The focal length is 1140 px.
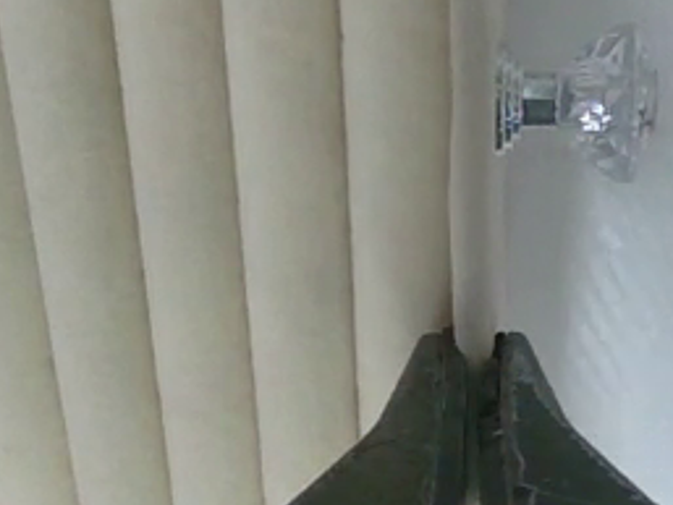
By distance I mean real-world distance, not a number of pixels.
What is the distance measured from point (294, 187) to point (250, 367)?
0.03 meters

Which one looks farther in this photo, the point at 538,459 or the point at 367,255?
the point at 367,255

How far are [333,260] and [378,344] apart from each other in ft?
0.05

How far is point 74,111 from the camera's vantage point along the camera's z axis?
15.6 centimetres

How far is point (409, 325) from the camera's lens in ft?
0.53

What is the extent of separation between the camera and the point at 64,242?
164mm

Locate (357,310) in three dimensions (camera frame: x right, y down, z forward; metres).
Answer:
(0.003, 0.008, 0.161)

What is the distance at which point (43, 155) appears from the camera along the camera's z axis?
160 millimetres

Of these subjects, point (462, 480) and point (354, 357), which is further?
point (354, 357)

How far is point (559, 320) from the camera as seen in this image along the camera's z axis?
7.36 inches

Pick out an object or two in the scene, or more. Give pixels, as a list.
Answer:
- crystal-set ring [582, 100]

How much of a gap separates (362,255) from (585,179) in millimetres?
42

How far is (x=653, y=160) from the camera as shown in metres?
0.17

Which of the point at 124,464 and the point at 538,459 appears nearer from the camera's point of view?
the point at 538,459

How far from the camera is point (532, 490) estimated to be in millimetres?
90

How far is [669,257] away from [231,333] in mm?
70

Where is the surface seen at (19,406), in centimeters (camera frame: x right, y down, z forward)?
(-4.6, 2.3, 17.7)

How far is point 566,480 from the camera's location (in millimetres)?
93
